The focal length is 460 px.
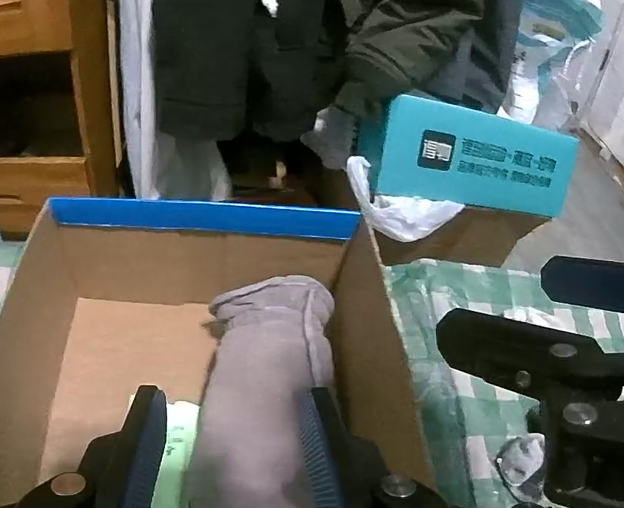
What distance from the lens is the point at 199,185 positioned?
824 millimetres

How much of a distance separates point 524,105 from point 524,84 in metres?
0.03

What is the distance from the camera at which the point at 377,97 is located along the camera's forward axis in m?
0.55

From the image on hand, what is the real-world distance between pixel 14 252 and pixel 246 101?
0.36m

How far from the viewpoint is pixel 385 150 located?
577mm

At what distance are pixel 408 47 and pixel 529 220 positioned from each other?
1.197 ft

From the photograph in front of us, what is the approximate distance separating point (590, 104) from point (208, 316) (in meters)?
2.06

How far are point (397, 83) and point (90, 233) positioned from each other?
40.1 centimetres

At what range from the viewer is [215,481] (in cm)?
24.4

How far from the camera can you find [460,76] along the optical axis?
590 mm

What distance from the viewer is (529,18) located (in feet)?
1.89

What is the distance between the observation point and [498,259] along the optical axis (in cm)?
79.4

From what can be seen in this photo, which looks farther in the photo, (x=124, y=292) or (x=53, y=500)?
(x=124, y=292)

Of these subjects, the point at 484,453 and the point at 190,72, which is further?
the point at 190,72

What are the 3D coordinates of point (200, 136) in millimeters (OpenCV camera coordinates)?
(-141, -153, 564)

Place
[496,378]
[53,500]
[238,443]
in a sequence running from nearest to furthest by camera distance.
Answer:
[53,500], [496,378], [238,443]

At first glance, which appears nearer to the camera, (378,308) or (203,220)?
(378,308)

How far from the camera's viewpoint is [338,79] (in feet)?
2.03

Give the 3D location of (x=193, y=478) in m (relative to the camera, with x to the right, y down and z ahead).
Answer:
(-0.069, 0.139, 0.251)

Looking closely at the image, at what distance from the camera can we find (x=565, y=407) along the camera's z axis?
0.08 meters

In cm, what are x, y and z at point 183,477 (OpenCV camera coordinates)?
(-7.9, 14.5, 26.1)

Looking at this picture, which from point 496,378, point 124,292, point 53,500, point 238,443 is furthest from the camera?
point 124,292

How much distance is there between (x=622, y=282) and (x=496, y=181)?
0.52 m
